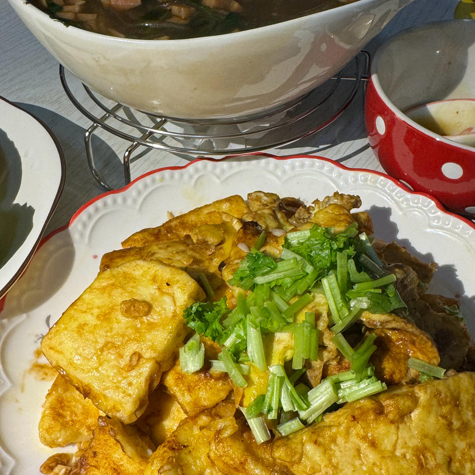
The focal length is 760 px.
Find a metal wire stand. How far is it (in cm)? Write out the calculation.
Location: (211, 130)
Opposite edges: (85, 135), (350, 102)
Size in pixels = sqrt((350 - 85)**2 + (135 - 102)**2) = 267 px
Physical size ~ 15.7 cm
Distance from the camera = focal length * physical size / size in pixels = 760 * 15.7 / 267 = 44.7 cm
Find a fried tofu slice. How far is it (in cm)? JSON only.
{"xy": [402, 459], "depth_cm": 26.7}
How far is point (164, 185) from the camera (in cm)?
39.4
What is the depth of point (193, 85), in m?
0.35
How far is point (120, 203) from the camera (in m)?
0.39
